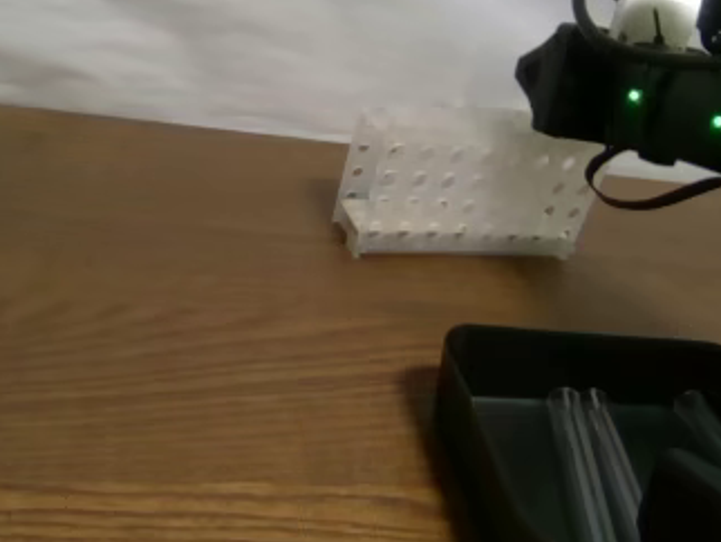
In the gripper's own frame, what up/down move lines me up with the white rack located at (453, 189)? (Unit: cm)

Down by 12.5cm.

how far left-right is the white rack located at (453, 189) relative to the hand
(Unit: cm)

Right by 9.1cm.

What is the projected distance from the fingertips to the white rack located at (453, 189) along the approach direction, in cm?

About 39.0cm.

